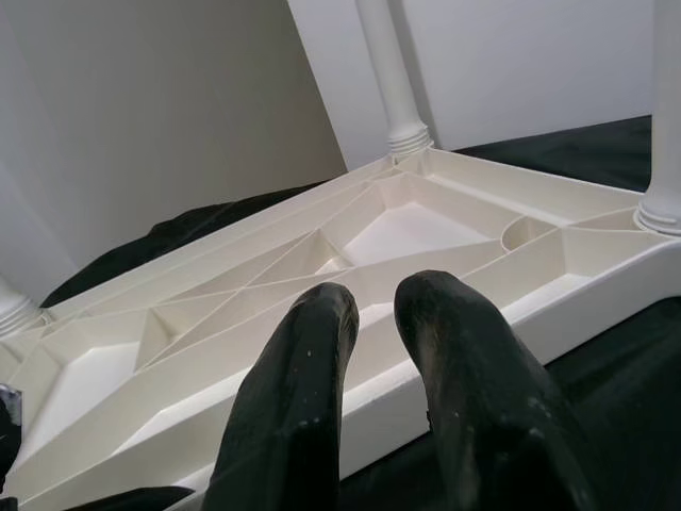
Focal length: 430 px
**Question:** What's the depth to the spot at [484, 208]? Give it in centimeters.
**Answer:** 32.0 centimeters or so.

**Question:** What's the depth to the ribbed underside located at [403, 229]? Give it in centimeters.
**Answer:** 38.0 centimeters or so.

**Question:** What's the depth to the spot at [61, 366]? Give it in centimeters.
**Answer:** 36.8 centimeters or so.

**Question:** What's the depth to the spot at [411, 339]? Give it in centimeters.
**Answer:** 9.2 centimeters or so.

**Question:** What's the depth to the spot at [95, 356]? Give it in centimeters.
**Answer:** 36.4 centimeters or so.

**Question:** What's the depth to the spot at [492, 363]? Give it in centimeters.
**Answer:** 6.3 centimeters or so.

